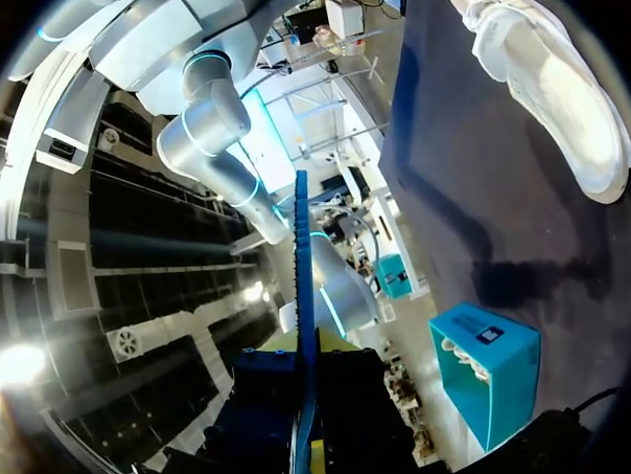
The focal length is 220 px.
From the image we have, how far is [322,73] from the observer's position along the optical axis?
2.74m

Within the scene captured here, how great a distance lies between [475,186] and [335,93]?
3210mm

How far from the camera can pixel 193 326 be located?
3948 millimetres

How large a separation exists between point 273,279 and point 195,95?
7.20 m

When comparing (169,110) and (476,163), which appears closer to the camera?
(476,163)

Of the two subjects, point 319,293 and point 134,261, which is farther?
point 134,261

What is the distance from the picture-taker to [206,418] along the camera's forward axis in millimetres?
3000

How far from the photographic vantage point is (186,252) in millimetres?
4521

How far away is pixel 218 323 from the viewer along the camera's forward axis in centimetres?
470.0

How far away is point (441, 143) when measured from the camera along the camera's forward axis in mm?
415

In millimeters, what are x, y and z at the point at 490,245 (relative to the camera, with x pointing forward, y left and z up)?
(368, -379, -14)

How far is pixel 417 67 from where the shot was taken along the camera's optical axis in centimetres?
33.0

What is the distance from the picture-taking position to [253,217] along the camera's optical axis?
1.868 feet

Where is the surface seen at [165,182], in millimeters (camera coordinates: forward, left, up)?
(4365, 3627, 1356)

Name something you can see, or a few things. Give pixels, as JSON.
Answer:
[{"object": "insole", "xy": [302, 249]}, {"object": "shoe", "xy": [552, 83]}]

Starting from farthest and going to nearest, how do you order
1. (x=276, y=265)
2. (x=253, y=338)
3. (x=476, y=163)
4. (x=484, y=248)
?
(x=276, y=265) → (x=253, y=338) → (x=484, y=248) → (x=476, y=163)

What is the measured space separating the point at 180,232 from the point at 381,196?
4725 mm

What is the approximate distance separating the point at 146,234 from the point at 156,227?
1.073 ft
